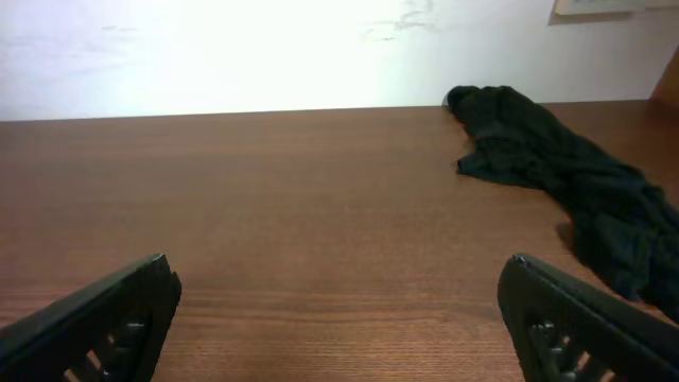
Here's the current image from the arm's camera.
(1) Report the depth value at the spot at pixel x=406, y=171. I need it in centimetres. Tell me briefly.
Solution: Around 45cm.
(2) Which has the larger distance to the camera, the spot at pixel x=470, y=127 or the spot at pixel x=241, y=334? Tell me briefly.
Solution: The spot at pixel x=470, y=127 lies farther out.
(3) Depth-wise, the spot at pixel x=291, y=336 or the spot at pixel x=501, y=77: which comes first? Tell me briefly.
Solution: Going with the spot at pixel x=291, y=336.
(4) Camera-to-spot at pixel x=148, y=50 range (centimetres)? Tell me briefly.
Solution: Roughly 56cm from the viewpoint.
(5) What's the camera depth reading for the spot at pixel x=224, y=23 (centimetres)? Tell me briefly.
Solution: Close to 53cm.
